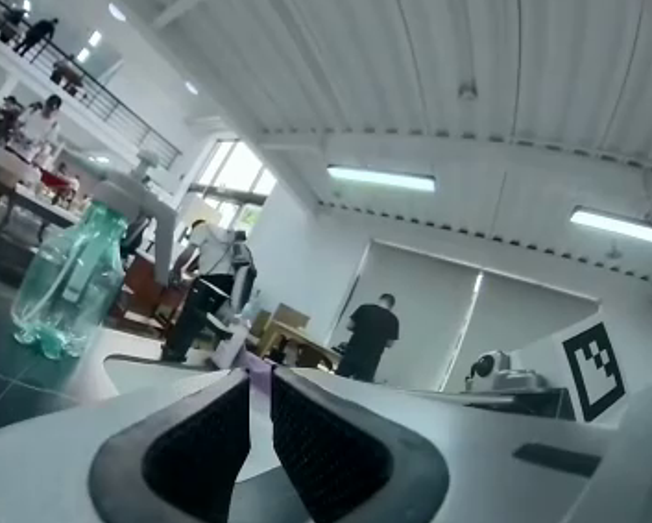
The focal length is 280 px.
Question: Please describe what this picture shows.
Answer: The picture shows a tilted view past a gripper's two dark-padded jaws into a bright, high-ceilinged indoor space with several people, a green-tinted plastic bottle, and a black-and-white square marker.

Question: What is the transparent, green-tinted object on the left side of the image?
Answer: It is a plastic bottle.

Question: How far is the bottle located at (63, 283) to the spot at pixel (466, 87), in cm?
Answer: 254cm

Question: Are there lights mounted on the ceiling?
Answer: Yes, there are.

